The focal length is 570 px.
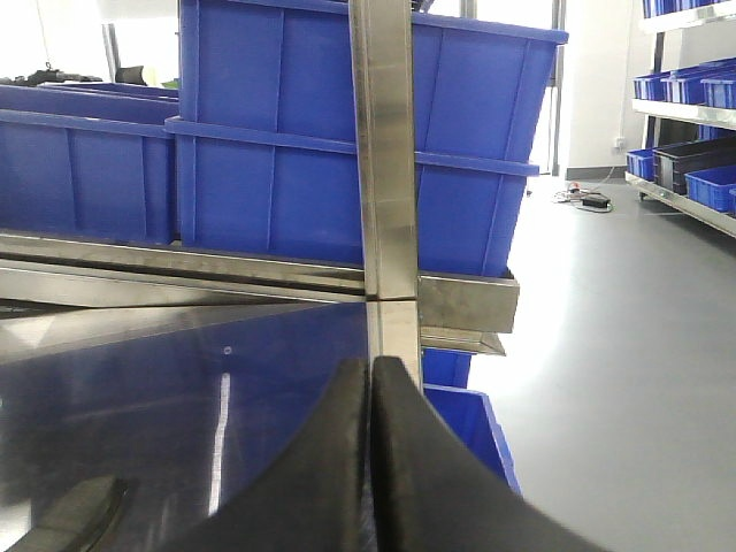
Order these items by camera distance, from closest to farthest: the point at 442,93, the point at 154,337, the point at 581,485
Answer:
the point at 154,337 → the point at 442,93 → the point at 581,485

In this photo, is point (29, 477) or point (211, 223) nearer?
point (29, 477)

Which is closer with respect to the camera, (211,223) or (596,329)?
(211,223)

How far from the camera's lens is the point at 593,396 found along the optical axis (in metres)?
2.137

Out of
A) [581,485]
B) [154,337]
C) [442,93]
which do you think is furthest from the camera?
[581,485]

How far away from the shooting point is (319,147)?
0.705 m

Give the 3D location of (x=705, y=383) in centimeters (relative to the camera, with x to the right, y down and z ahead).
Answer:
(127.5, 47.8, 217.2)

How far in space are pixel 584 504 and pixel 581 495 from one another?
3.6 centimetres

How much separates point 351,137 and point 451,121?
127 millimetres

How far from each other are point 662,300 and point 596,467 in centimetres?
140.8

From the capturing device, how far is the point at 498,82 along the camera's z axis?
2.273 ft

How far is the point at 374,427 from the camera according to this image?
3.97 inches

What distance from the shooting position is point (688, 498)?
1628 millimetres

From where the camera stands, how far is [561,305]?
2.879 m

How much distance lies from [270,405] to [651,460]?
1.712 m

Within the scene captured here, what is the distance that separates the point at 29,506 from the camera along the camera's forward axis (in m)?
0.365

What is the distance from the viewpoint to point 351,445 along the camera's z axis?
0.085 metres

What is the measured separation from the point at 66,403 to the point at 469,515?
0.502m

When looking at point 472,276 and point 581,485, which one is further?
point 581,485

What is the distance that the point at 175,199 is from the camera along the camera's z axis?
81.1 centimetres

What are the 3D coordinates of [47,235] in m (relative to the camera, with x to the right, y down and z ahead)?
(-0.415, -0.030, 0.732)

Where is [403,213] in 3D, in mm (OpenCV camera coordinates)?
(38, -51, 644)

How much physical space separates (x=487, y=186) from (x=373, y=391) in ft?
2.156
